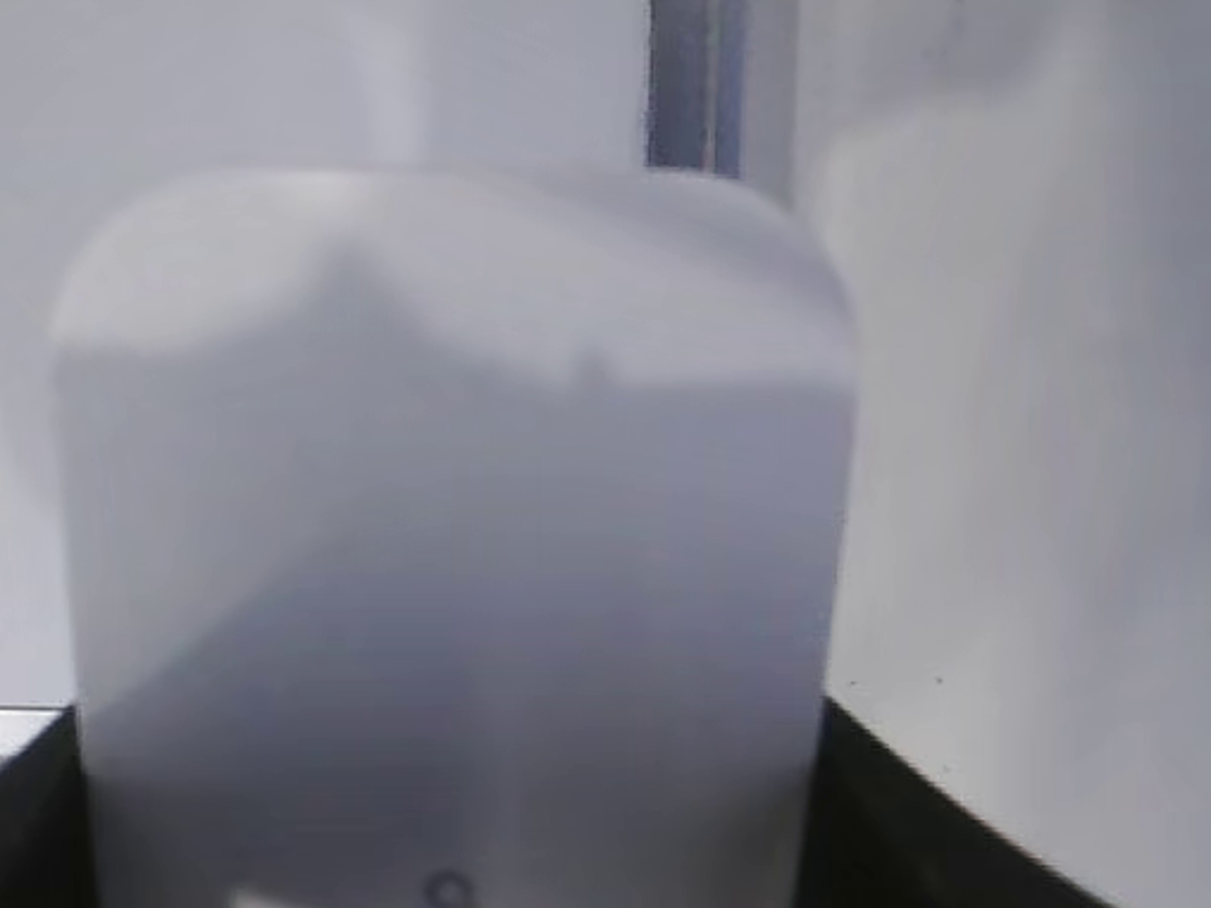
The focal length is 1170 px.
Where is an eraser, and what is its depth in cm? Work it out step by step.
Position in the image: (451, 499)
Opposite edges: (77, 645), (823, 645)
Size in the image = 823 - 77 = 746 px
Real size ≈ 6.1 cm
Depth = focal length · real size / size in the image = 1170 · 6.1 / 746 = 9.6 cm
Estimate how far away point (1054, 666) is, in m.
0.25
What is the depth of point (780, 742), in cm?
9.9
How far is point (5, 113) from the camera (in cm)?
24.4
